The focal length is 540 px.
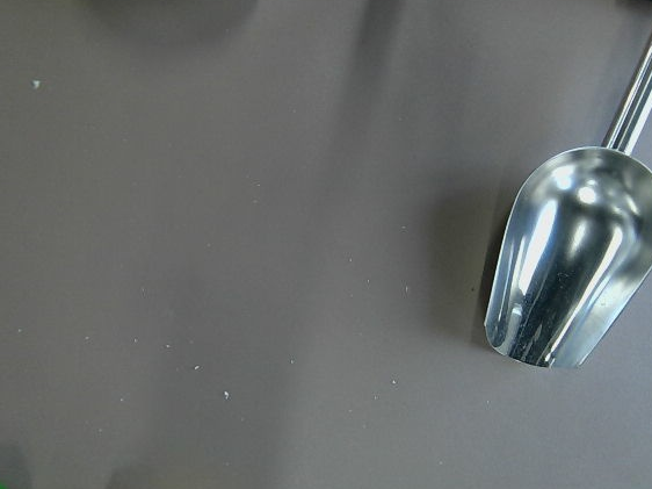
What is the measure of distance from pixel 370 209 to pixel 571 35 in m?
0.20

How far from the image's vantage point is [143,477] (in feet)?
1.19

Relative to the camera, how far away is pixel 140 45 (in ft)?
1.26

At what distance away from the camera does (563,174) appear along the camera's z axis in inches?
13.48

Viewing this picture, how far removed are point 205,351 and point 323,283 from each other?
3.60 inches

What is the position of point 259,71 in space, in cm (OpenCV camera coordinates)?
(-4.8, -12.4, 38.2)

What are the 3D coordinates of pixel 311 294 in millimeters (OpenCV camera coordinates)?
(-10, 34, 370)

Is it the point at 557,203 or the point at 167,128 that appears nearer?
the point at 557,203

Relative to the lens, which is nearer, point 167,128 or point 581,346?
point 581,346

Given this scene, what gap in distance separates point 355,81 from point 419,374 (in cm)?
21.0

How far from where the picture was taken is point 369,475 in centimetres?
36.1

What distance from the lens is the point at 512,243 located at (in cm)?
34.4

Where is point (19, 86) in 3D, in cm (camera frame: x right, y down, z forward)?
(-21.8, -11.2, 38.2)

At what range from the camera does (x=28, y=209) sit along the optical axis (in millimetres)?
375

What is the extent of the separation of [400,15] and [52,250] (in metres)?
0.30

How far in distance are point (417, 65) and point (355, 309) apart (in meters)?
0.18

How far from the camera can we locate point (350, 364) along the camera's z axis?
0.37m

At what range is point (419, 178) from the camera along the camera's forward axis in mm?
376

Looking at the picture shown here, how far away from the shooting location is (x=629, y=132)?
0.33m

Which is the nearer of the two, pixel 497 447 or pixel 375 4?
pixel 497 447

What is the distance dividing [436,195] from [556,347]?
0.13 meters
